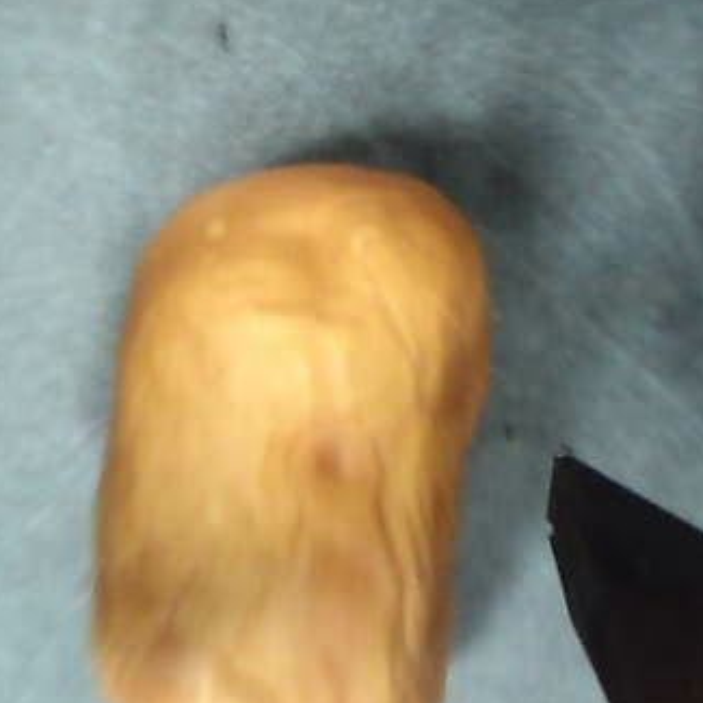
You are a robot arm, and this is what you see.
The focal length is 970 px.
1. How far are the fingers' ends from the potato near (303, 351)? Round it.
1 inch
